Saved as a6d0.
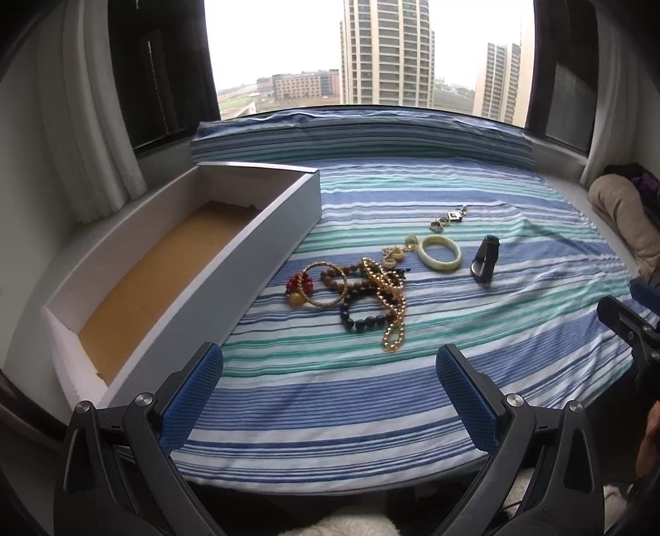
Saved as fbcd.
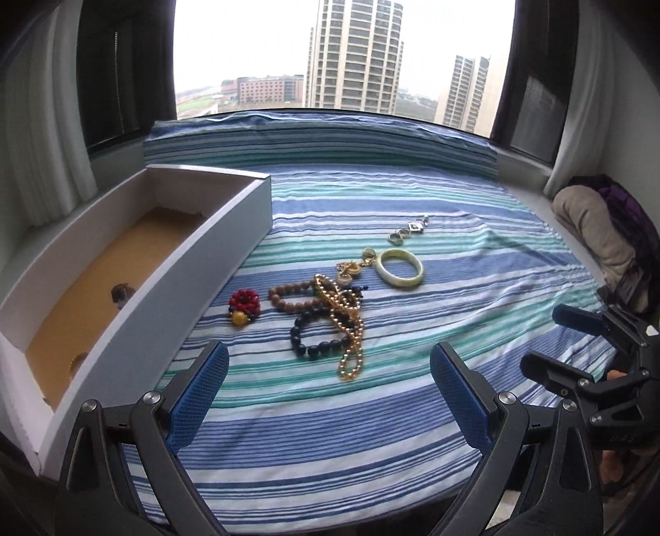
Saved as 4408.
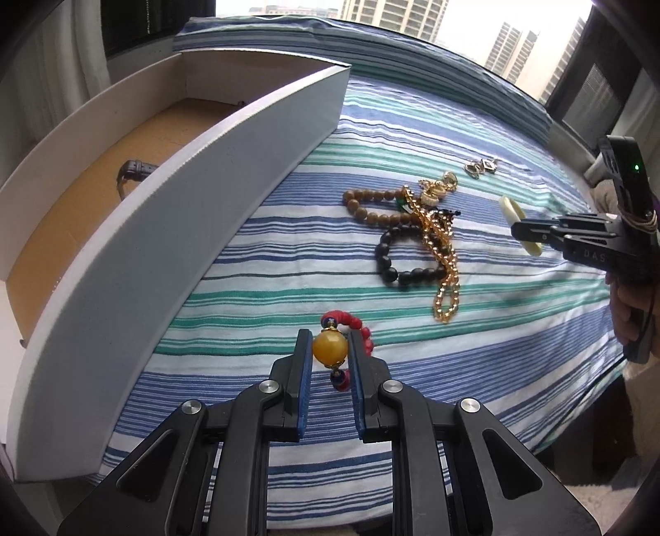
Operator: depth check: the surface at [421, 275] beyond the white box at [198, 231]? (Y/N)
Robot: Y
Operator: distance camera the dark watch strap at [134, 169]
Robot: 0.142 m
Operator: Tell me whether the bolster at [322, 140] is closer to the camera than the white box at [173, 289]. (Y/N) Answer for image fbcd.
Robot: N
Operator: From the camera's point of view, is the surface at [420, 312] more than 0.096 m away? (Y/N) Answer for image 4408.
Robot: Y
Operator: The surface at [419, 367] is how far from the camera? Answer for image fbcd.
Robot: 0.273 m
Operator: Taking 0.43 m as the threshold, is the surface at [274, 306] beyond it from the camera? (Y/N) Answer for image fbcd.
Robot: N
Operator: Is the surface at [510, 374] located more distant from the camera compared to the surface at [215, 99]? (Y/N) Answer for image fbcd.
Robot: N
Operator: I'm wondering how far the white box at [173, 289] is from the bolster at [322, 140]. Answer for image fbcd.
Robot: 0.584 m
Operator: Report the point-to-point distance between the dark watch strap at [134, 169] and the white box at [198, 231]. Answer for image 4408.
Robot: 0.081 m
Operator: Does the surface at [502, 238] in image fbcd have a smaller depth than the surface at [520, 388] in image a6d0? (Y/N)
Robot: N
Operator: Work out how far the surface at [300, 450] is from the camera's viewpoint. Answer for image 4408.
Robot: 0.139 m
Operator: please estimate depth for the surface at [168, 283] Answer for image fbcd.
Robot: 0.219 m
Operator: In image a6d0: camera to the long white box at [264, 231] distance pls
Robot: 0.323 m
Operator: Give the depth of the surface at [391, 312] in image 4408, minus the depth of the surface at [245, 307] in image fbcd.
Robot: -0.100 m
